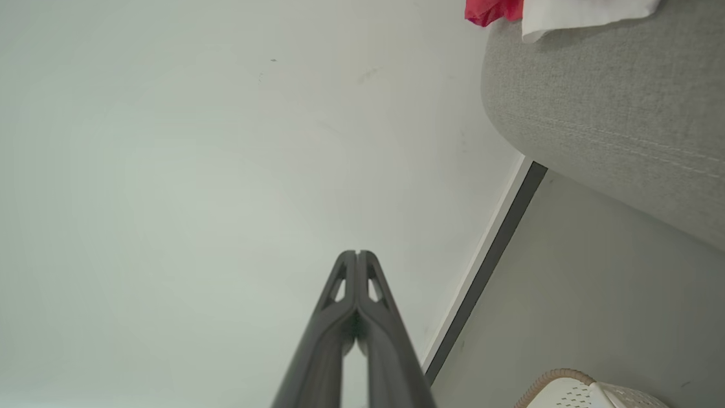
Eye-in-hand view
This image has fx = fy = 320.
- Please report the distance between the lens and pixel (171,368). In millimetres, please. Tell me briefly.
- Pixel (171,368) sits 801 mm from the camera.
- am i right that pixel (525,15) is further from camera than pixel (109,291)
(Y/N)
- N.
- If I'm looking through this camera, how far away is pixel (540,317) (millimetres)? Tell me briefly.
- From where the picture was taken, pixel (540,317) is about 618 mm away.
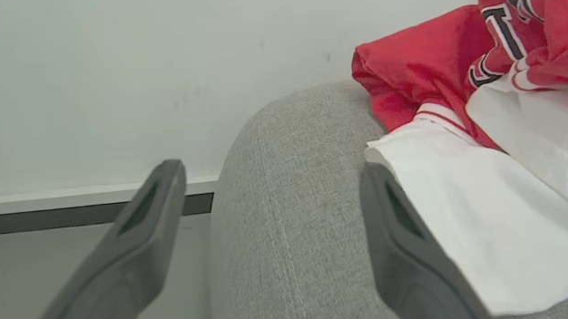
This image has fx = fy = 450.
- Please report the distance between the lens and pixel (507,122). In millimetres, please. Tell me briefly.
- Pixel (507,122) sits 231 mm from the camera.
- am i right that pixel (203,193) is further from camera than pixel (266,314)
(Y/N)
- Y.
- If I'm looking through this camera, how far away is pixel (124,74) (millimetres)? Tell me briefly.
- From where the picture was taken, pixel (124,74) is about 562 mm away.
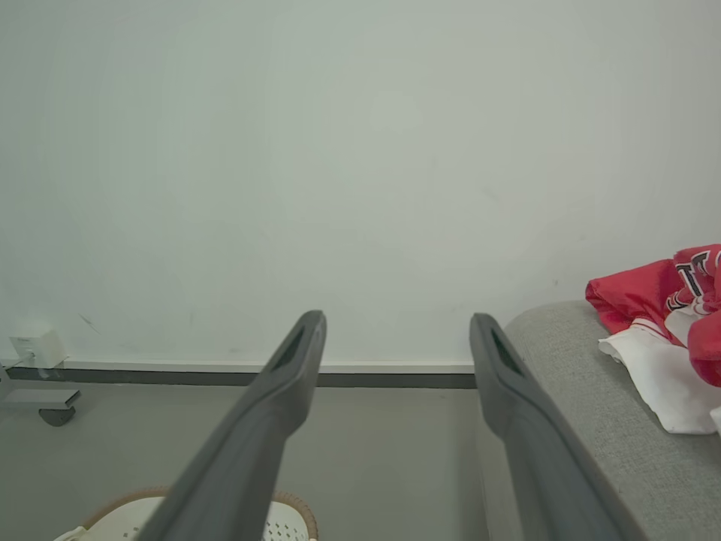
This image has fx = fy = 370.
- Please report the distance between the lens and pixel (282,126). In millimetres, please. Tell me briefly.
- Pixel (282,126) sits 653 mm from the camera.
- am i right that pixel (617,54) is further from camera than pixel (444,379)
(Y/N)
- N.
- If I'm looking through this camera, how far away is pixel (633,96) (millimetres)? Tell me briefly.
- From where the picture was taken, pixel (633,96) is about 528 mm away.
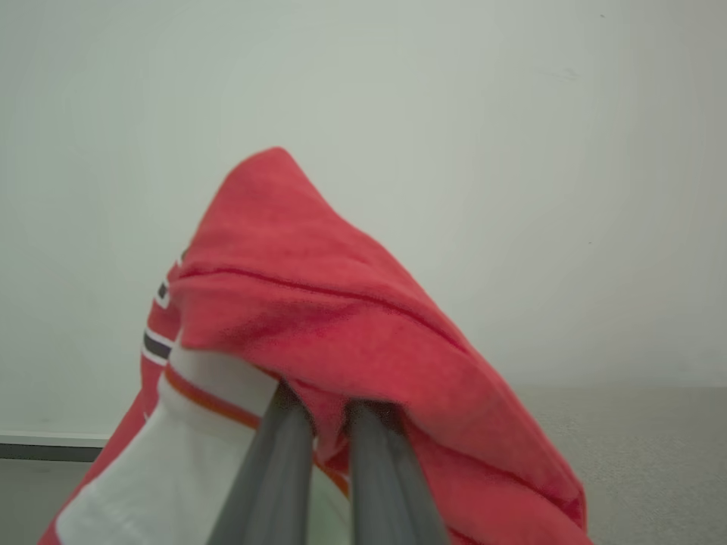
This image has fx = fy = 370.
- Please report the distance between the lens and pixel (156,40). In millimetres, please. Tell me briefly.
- Pixel (156,40) sits 587 mm from the camera.
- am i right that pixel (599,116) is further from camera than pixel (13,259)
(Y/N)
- Y.
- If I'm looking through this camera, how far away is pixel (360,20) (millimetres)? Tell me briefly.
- From where the picture was taken, pixel (360,20) is about 629 mm away.
